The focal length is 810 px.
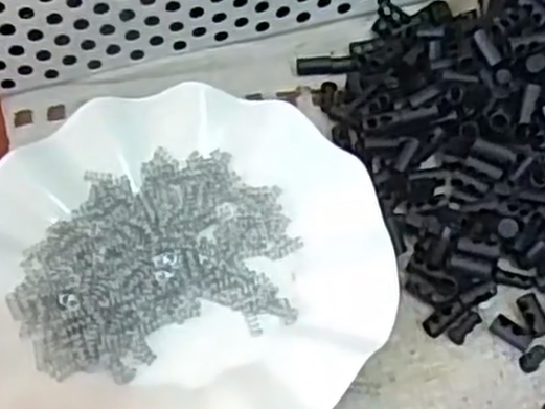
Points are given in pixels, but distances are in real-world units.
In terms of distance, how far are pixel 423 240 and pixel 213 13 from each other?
157 mm

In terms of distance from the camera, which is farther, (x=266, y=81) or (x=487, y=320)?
(x=266, y=81)

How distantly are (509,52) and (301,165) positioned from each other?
0.108 m

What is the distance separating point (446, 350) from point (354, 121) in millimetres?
121

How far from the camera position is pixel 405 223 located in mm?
372

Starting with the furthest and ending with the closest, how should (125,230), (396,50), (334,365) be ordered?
1. (396,50)
2. (125,230)
3. (334,365)

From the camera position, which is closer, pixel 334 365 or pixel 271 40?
pixel 334 365

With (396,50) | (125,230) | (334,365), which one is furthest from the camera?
(396,50)

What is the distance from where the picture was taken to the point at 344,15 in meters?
0.442

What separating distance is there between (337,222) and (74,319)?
12.3 cm

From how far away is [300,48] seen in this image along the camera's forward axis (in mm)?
440

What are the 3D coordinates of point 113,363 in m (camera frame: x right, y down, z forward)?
(-0.067, 0.067, 0.340)

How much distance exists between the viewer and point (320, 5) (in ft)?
1.430

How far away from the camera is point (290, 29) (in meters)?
0.441

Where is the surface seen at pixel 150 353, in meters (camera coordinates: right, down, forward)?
(-0.052, 0.063, 0.345)

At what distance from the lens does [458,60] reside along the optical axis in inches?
15.22

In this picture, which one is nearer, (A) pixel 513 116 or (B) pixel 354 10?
(A) pixel 513 116

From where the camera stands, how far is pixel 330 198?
37.4 centimetres

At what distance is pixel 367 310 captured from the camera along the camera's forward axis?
0.338m

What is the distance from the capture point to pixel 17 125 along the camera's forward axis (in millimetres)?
420

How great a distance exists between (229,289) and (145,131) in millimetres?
94

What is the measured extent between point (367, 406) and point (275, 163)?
123 millimetres

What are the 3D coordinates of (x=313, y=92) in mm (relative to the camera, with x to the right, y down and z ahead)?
(21, -57, 423)
